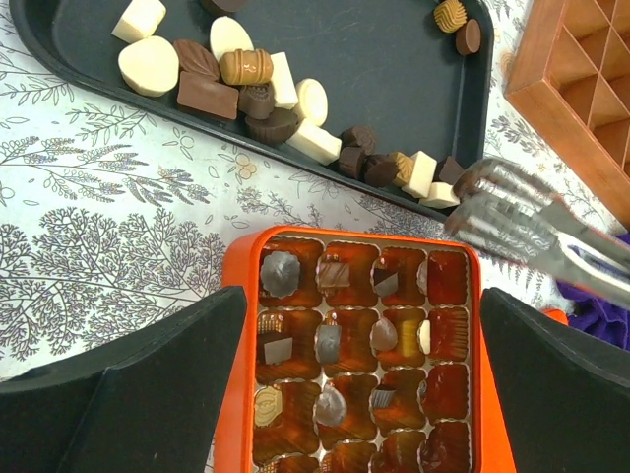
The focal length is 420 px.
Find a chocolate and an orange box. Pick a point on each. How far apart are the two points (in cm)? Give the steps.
Chocolate: pixel (209, 98), depth ≈ 26.4 cm
Orange box: pixel (240, 266), depth ≈ 24.5 cm
Difference across the image ≈ 10.8 cm
Depth difference = 26.4 - 24.5 = 1.9 cm
Total distance = sqrt(difference across the image^2 + depth difference^2) = sqrt(10.8^2 + 1.9^2) = 11.0 cm
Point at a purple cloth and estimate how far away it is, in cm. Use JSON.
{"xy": [600, 319], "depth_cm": 49.1}
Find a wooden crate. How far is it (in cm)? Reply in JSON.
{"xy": [577, 78], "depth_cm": 50.8}
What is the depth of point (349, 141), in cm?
32.9
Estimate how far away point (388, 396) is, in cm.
31.2
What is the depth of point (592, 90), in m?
0.488
